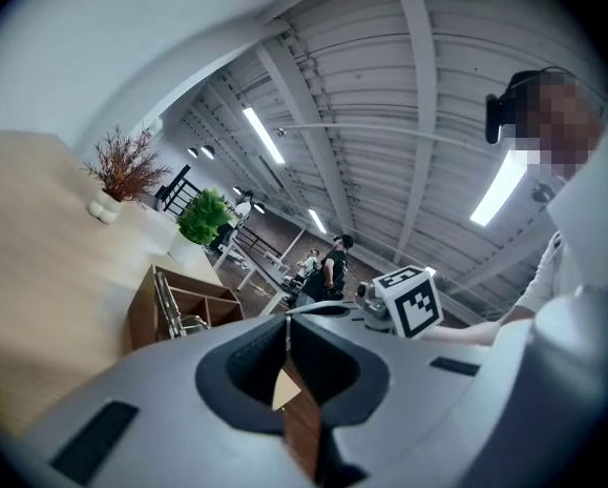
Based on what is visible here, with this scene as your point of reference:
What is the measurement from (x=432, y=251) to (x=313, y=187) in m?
3.282

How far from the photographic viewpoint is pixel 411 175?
1.954 m

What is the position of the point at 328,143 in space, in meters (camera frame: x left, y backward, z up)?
(-0.416, -2.305, 1.623)

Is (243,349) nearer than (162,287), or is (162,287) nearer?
(243,349)

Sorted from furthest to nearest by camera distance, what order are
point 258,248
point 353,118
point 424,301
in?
point 258,248, point 353,118, point 424,301

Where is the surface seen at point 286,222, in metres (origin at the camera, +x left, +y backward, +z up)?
(0.537, -4.737, 0.652)

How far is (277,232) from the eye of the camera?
182.28 inches

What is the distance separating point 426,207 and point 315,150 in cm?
199.8

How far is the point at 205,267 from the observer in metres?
0.620

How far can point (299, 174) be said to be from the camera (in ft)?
12.893

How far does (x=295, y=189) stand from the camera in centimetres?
450.2

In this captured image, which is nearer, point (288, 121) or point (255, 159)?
point (288, 121)

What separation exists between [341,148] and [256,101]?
1.852 m

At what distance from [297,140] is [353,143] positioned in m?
1.202

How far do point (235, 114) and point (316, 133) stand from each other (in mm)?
1975

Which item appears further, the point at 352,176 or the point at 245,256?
the point at 352,176

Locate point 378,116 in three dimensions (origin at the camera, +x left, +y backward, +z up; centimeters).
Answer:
(-91.8, -148.9, 149.5)

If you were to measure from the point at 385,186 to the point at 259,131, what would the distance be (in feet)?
7.497

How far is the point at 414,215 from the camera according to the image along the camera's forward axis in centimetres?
219.6

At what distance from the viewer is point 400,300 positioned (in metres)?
0.152

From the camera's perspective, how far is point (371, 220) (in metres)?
3.773

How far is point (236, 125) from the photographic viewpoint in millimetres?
3349

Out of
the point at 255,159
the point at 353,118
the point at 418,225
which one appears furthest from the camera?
the point at 255,159
